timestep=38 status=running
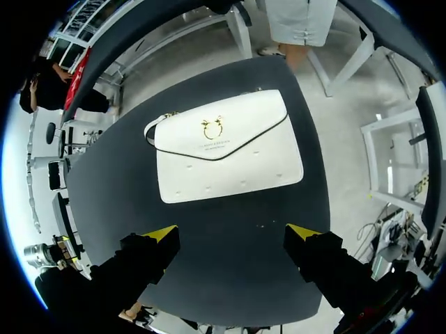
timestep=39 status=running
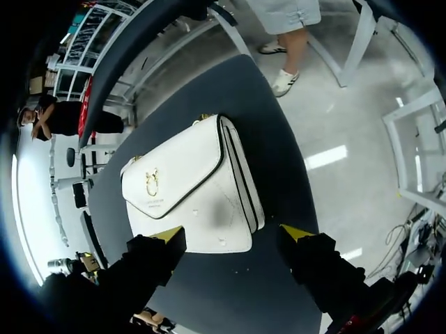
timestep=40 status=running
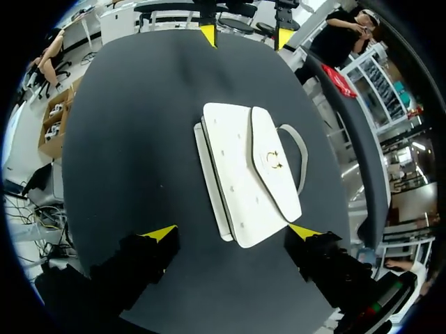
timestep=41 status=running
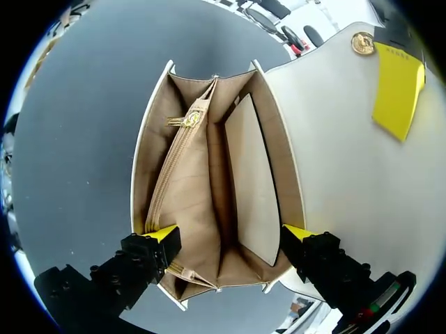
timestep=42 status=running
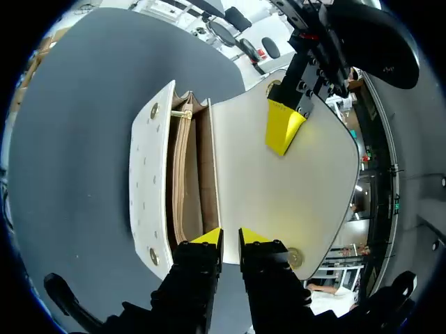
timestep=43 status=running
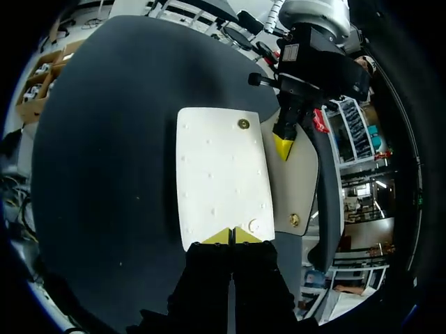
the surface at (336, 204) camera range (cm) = 107.6
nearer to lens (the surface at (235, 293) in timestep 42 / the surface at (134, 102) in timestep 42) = surface at (134, 102) in timestep 42
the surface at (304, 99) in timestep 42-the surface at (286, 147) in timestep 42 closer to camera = surface at (304, 99) in timestep 42
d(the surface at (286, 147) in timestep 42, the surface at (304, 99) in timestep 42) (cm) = 4.2
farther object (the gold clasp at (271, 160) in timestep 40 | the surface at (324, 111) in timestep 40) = surface at (324, 111) in timestep 40
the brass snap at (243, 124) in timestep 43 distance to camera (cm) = 22.0
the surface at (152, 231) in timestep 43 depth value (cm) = 17.4
